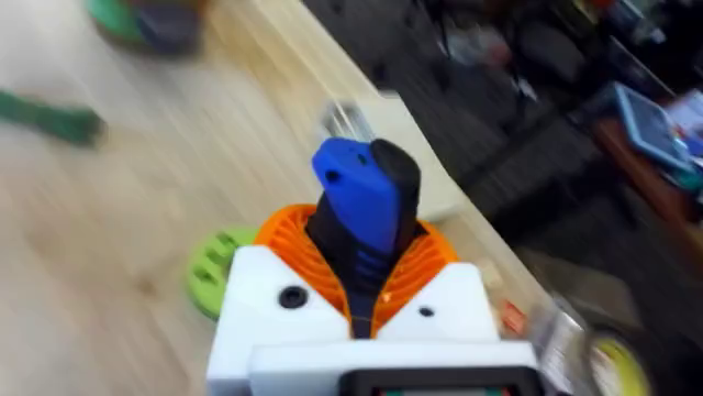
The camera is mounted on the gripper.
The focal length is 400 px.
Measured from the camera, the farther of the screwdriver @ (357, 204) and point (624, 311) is point (624, 311).
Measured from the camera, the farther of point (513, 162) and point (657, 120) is point (513, 162).
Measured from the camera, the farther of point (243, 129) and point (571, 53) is point (571, 53).
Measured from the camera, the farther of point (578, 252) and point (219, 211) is point (578, 252).
